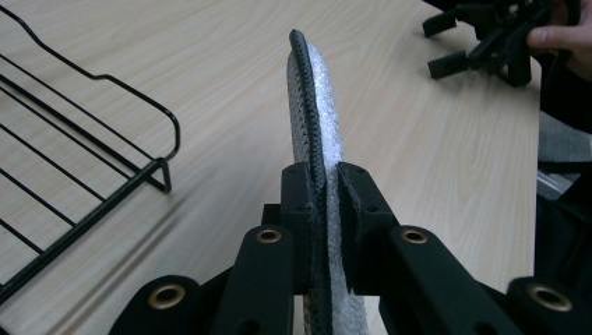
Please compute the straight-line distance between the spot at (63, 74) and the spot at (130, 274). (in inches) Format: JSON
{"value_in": 7.2}
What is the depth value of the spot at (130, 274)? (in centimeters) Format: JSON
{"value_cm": 17.7}
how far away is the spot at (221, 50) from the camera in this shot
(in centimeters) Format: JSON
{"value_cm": 30.9}
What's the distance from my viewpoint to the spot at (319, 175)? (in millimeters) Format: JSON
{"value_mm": 104}
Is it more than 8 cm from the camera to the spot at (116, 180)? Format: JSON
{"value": true}
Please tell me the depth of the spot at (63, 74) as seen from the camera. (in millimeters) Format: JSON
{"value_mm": 247}
